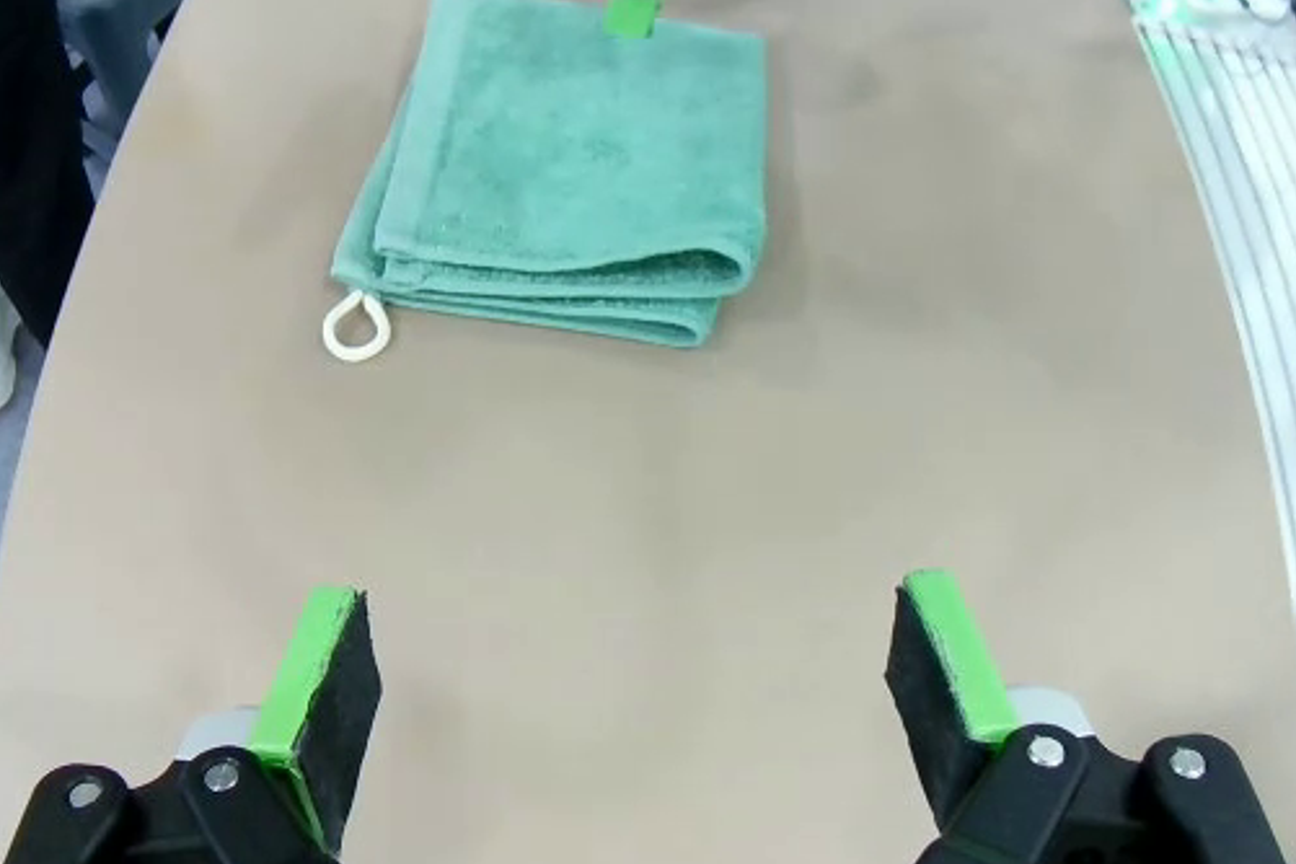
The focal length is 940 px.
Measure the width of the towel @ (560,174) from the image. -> Close to 18cm.
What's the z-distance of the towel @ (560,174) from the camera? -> Roughly 43cm.
